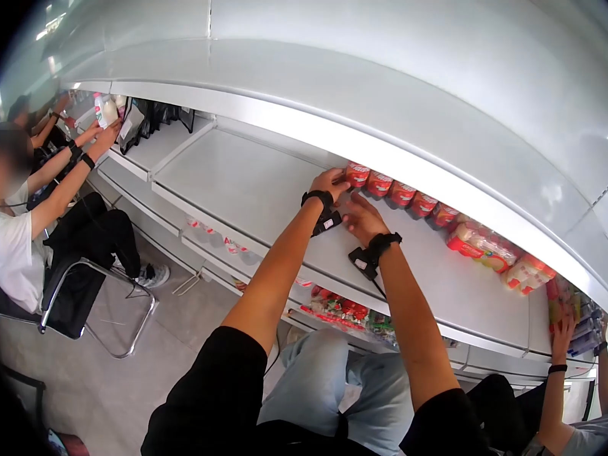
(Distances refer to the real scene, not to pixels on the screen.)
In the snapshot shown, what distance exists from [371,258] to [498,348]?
436 mm

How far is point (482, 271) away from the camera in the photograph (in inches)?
19.42

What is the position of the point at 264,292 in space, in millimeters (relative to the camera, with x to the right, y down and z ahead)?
(-56, 89, 311)

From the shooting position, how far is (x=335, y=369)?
51.2 centimetres

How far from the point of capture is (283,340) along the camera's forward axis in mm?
1057

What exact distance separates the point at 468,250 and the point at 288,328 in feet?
2.897

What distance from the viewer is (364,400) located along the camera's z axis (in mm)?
530

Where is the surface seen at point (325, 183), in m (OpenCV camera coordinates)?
(0.050, -0.103, 0.528)

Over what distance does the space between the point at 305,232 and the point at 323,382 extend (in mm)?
383

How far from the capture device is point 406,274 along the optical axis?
14.61 inches

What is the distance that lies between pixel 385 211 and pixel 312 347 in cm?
41.1

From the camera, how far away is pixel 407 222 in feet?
1.903

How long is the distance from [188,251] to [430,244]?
3.448 ft

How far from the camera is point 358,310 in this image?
608mm

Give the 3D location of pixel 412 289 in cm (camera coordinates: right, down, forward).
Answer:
(18.0, 10.4, 35.1)

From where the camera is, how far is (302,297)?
0.734 m

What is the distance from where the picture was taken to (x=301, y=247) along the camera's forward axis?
15.70 inches
